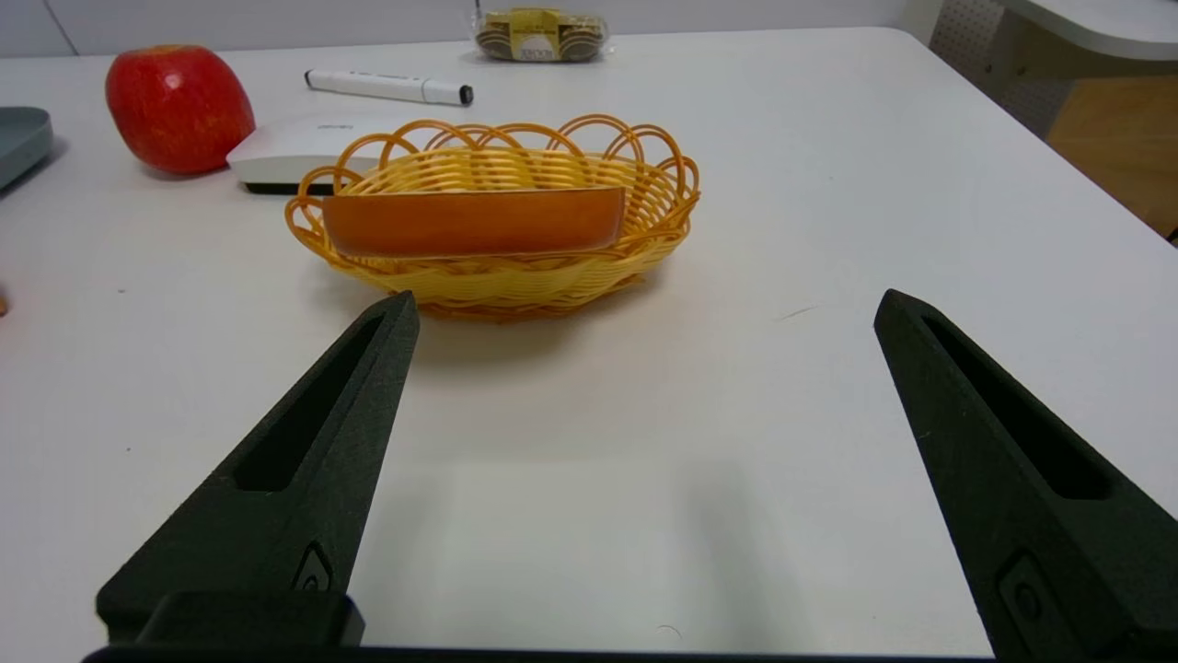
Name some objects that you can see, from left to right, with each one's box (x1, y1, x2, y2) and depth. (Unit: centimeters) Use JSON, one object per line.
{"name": "red apple", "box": [106, 45, 255, 174], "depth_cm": 35.8}
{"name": "yellow wicker basket", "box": [285, 114, 699, 321], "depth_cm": 29.0}
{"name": "white marker pen", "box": [305, 69, 474, 106], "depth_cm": 45.6}
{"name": "orange-brown block", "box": [323, 187, 625, 258], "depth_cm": 17.4}
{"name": "packaged snack", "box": [472, 7, 608, 62], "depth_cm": 50.5}

